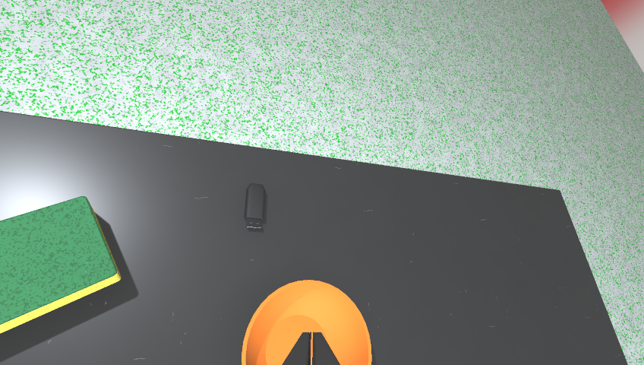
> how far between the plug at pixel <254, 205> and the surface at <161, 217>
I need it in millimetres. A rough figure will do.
82 mm
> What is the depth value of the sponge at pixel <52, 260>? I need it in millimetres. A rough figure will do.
225 mm
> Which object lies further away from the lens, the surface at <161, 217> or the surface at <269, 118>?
the surface at <269, 118>
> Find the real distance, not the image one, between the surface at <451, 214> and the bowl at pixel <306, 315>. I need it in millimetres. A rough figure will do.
238 mm
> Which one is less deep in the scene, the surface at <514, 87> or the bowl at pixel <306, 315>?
the bowl at pixel <306, 315>
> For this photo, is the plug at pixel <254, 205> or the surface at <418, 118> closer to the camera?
the plug at pixel <254, 205>
